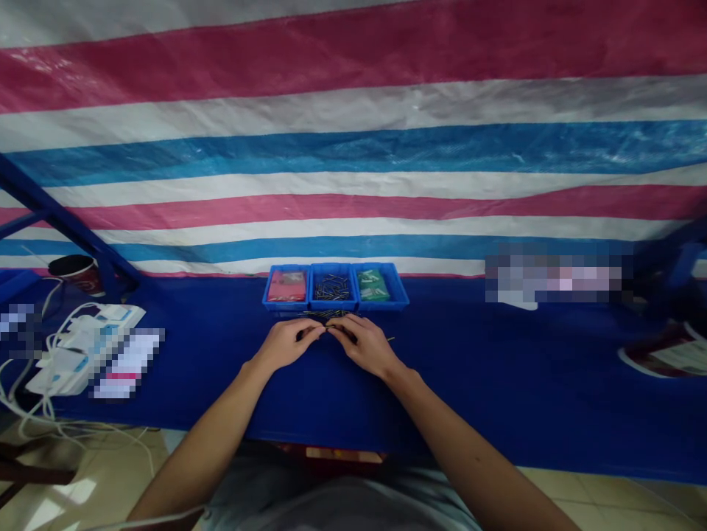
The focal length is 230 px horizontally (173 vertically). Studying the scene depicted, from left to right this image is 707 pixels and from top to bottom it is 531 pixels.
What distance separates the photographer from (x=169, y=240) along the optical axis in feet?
1.420

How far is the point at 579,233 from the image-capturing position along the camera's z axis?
0.565 m

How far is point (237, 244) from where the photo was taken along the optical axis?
1.624 feet

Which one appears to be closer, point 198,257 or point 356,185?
point 356,185

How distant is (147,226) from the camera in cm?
39.7

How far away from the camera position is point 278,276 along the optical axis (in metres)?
0.512

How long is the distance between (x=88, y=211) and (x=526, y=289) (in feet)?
2.939

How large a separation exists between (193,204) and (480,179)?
0.504m

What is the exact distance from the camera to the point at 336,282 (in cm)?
56.0

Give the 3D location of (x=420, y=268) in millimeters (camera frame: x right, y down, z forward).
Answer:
(153, 10, 622)

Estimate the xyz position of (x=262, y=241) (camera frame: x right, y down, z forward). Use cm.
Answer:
(-21.4, -7.5, 51.0)

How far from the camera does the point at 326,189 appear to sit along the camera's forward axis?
43.2cm

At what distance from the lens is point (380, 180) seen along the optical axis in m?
0.417

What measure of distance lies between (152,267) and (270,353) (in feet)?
1.518

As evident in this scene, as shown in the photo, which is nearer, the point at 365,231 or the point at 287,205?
the point at 287,205

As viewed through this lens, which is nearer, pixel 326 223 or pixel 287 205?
pixel 287 205

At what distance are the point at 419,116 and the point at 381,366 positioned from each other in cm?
46.6

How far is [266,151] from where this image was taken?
0.354m

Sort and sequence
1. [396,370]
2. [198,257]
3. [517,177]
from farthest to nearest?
[198,257]
[517,177]
[396,370]

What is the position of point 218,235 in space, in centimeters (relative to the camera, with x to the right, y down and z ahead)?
(-29.8, -8.9, 45.7)

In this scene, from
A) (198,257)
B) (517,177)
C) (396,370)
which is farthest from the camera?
(198,257)

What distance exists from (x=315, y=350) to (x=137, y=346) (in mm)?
358

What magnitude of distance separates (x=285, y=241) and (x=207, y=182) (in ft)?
0.745
